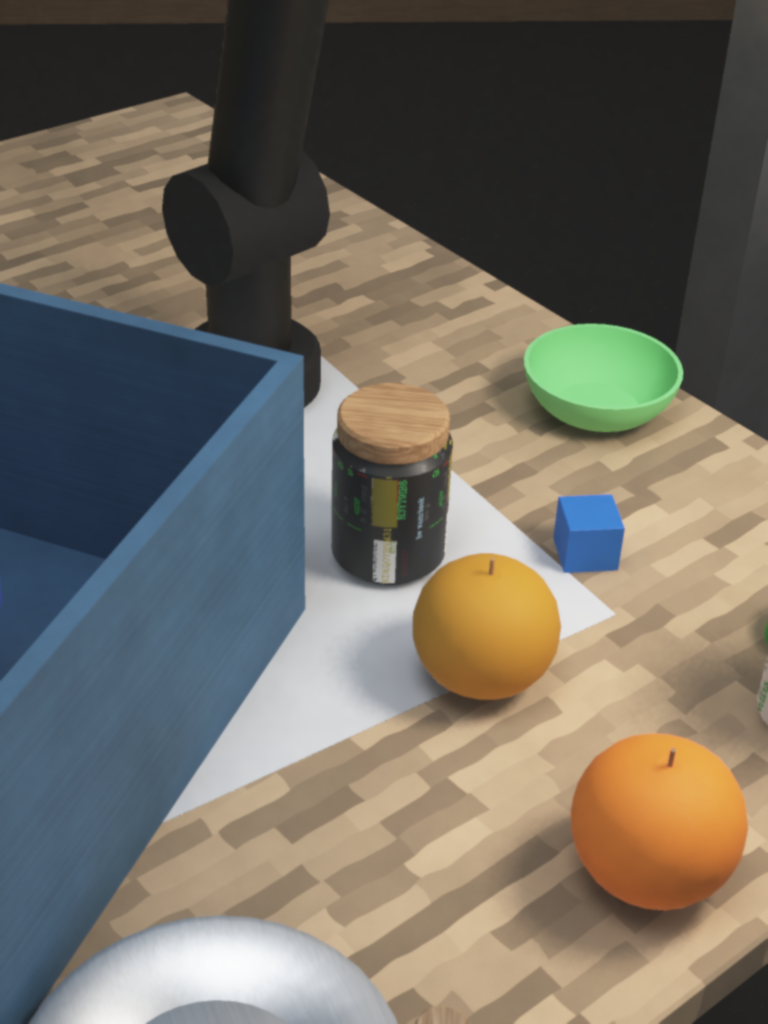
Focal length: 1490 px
(1) What's the straight distance from the bowl at pixel (602, 376) over to the jar at pixel (390, 483) in inches?
Solution: roughly 11.1 inches
(2) Depth reading at the block at pixel (588, 533) in inches?
Solution: roughly 34.1 inches
(3) I'd like to know how much farther the bowl at pixel (602, 376) is than the jar at pixel (390, 483) from where the camera is. Measure in inches.
Solution: roughly 8.8 inches
(4) Depth of the spot at (289, 571) from the viewer in inches?
Solution: roughly 31.9 inches
(5) Ranking the spot at (409, 946) and the spot at (362, 485) by distance from the camera, which comes out farther?
Solution: the spot at (362, 485)
